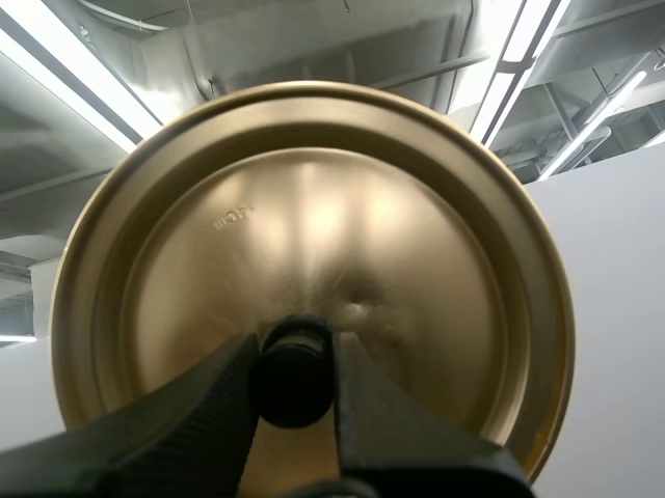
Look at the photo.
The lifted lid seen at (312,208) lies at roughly 15.6 cm from the camera.
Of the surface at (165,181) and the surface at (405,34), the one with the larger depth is the surface at (405,34).
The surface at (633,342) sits 41.9 cm from the camera.
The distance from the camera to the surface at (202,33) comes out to 186.6 cm.
